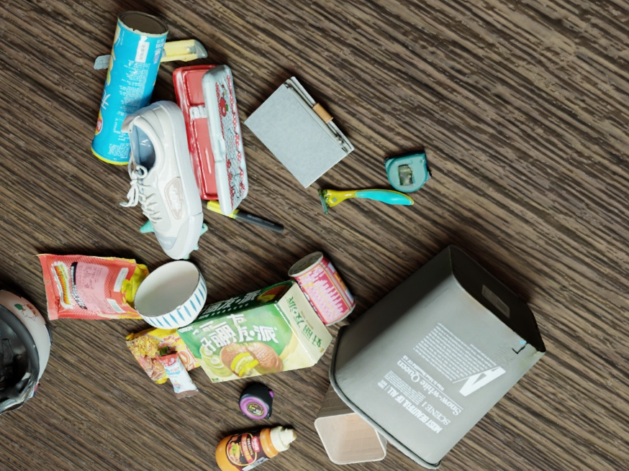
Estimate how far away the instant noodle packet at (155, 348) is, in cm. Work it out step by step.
Opposite edges: (132, 333), (165, 382)
Physical size across the view ≈ 10.2 cm
Size in pixels = √((165 − 132)² + (382 − 333)²) = 59 px
Focal length ≈ 660 px
Distance from the camera = focal length × physical size ÷ size in pixels = 660 × 10.2 ÷ 59 = 114.1 cm
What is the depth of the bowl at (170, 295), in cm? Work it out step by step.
Opposite edges: (134, 295), (206, 295)
Physical size across the view ≈ 11.5 cm
Size in pixels = 206 − 134 = 72 px
Distance from the camera = focal length × physical size ÷ size in pixels = 660 × 11.5 ÷ 72 = 105.4 cm
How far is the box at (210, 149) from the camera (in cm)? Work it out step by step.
Opposite edges: (201, 64), (225, 215)
Physical size across the view ≈ 21.4 cm
Size in pixels = √((225 − 201)² + (215 − 64)²) = 153 px
Distance from the camera = focal length × physical size ÷ size in pixels = 660 × 21.4 ÷ 153 = 92.3 cm
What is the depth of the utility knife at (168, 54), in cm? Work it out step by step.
Opposite edges: (95, 59), (205, 48)
Physical size across the view ≈ 15.9 cm
Size in pixels = √((205 − 95)² + (59 − 48)²) = 111 px
Distance from the camera = focal length × physical size ÷ size in pixels = 660 × 15.9 ÷ 111 = 94.5 cm
